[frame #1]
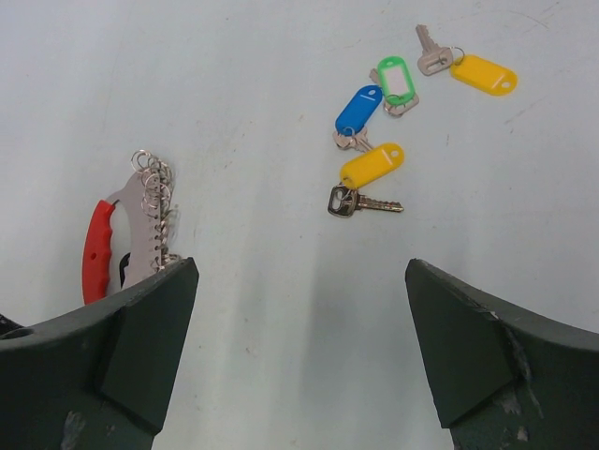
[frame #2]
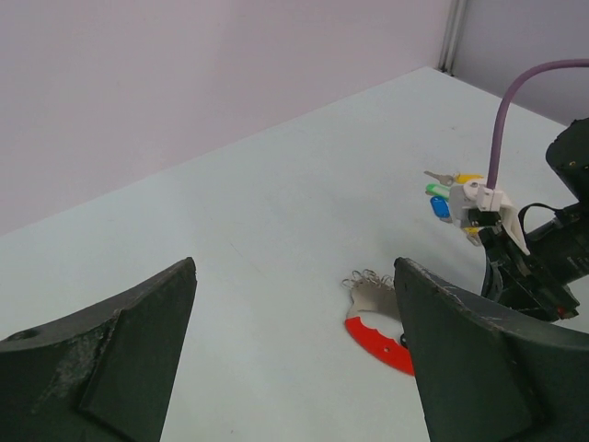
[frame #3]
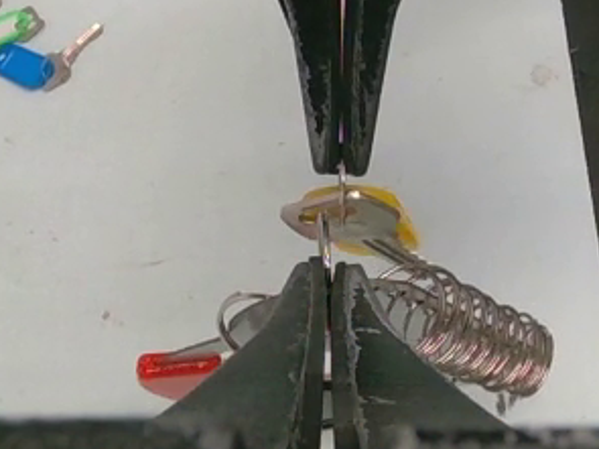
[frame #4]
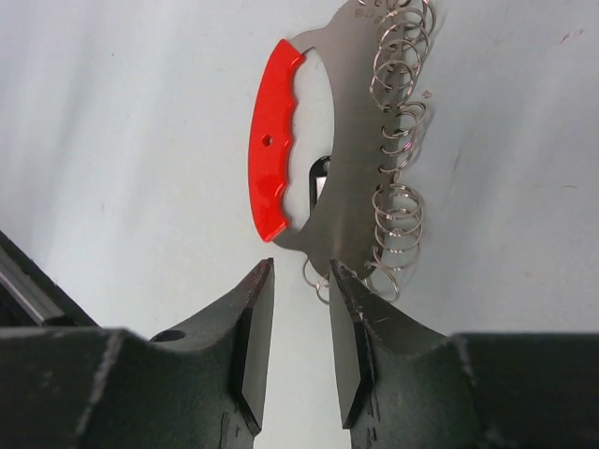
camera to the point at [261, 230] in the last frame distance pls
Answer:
Roughly 22.2 cm.
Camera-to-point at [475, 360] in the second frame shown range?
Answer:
Roughly 8.3 cm.
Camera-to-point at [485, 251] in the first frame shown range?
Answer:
Roughly 22.3 cm.
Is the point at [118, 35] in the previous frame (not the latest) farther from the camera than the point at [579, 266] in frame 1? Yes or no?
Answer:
Yes.
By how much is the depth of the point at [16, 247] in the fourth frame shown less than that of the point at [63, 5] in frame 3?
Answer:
12.3 cm.
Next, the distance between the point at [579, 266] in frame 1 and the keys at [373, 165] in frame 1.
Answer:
Roughly 13.8 cm.
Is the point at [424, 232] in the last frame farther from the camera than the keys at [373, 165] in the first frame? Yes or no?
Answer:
No.
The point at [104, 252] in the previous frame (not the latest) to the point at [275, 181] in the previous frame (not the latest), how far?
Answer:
Roughly 10.0 cm.
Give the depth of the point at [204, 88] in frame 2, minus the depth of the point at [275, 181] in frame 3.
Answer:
21.5 cm.
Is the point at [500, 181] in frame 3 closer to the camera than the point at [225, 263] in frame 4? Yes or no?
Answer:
No.
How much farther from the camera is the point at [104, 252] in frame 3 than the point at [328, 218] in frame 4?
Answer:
23.2 cm.
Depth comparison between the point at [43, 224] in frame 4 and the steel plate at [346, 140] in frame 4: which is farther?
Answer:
The point at [43, 224] in frame 4.
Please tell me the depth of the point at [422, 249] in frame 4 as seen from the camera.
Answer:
Roughly 18.0 cm.
